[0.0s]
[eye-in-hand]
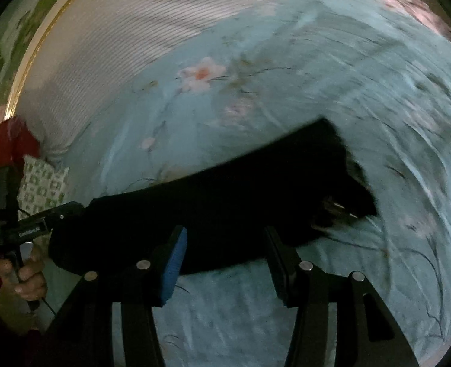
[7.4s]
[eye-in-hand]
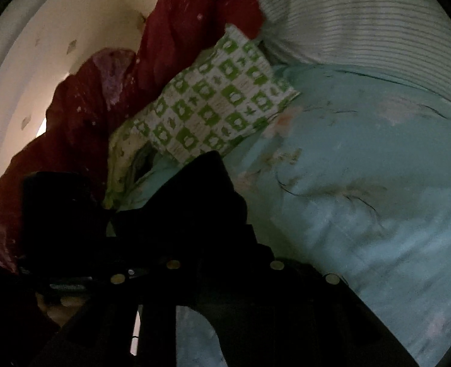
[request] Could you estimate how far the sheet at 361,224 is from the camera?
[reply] Approximately 16.9 cm
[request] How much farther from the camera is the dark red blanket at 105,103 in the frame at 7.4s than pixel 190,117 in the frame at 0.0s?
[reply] 5.4 cm
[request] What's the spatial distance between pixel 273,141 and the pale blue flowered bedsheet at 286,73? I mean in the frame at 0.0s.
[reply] Approximately 12.3 cm
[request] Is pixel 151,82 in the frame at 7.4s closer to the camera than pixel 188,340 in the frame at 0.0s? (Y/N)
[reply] N
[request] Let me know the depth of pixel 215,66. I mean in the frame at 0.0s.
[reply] Approximately 30.9 cm
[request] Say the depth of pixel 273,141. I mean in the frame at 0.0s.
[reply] Approximately 19.9 cm
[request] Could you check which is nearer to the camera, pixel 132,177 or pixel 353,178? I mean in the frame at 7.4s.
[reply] Pixel 353,178
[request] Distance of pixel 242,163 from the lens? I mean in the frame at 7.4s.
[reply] Approximately 35.5 cm
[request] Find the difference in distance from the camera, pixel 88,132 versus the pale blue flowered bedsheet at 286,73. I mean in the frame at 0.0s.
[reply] Approximately 22.4 cm
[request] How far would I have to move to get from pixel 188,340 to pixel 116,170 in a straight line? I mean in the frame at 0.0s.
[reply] Approximately 32.9 cm
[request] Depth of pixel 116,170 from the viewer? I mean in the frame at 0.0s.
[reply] Approximately 33.4 cm
